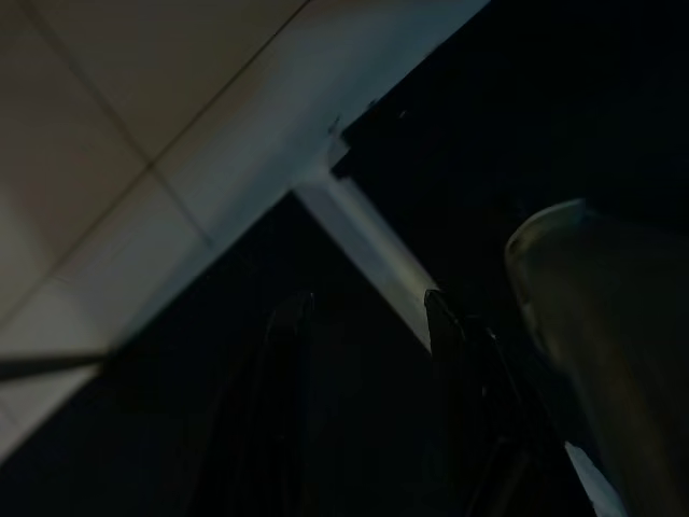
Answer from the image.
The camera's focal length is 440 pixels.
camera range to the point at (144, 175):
27 in
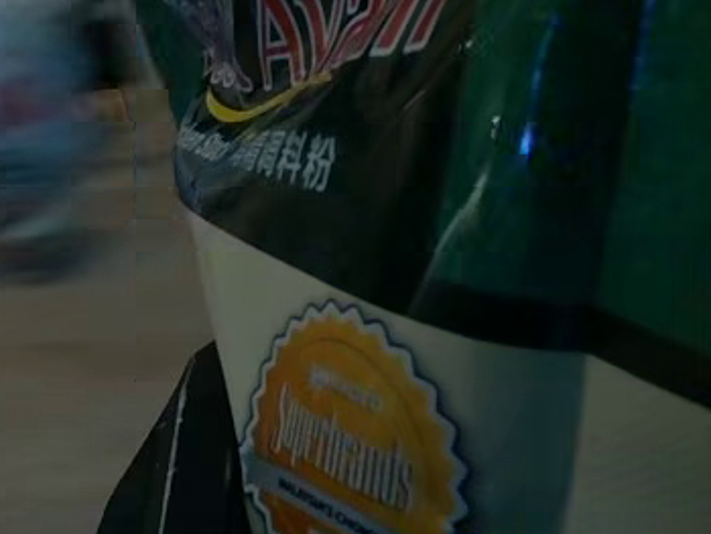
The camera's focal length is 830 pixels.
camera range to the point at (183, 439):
3 in
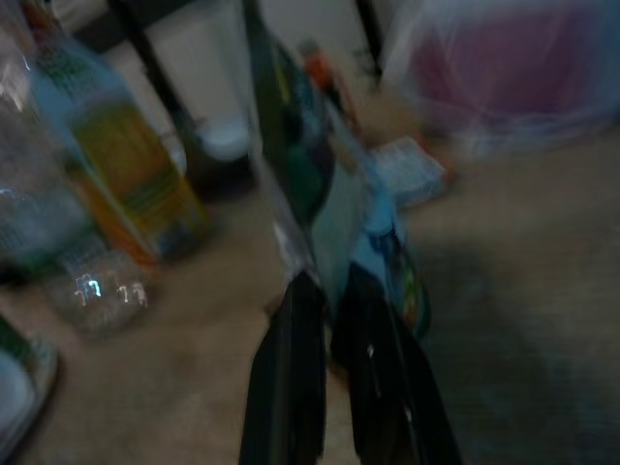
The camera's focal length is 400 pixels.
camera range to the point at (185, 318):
9 in
